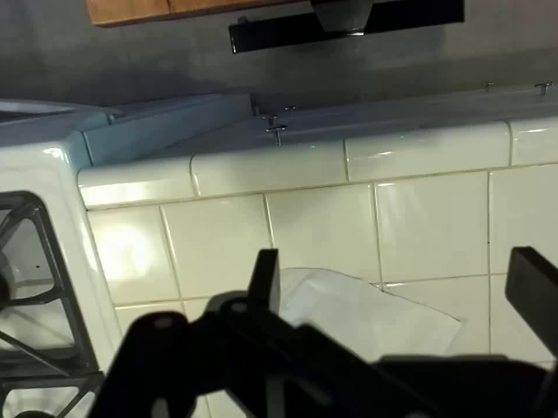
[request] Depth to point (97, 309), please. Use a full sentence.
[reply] Relative to the camera, point (97, 309) sits at a depth of 52.1cm.
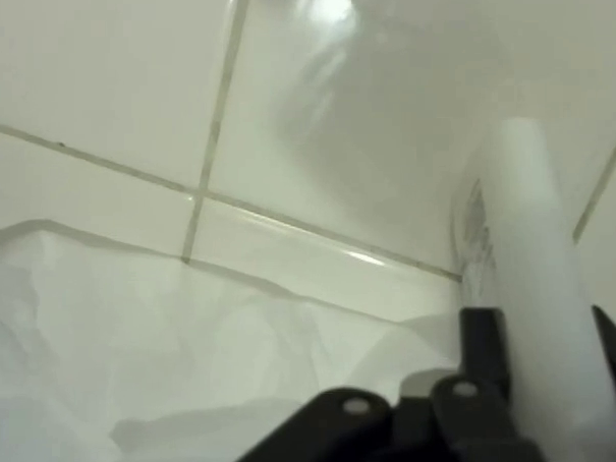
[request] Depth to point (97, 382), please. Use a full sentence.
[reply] Relative to the camera, point (97, 382) sits at a depth of 25.3cm.
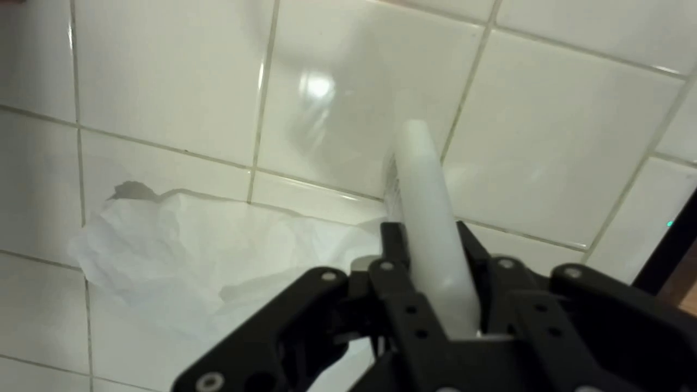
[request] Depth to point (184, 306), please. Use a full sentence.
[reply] Relative to the camera, point (184, 306) sits at a depth of 29.0cm.
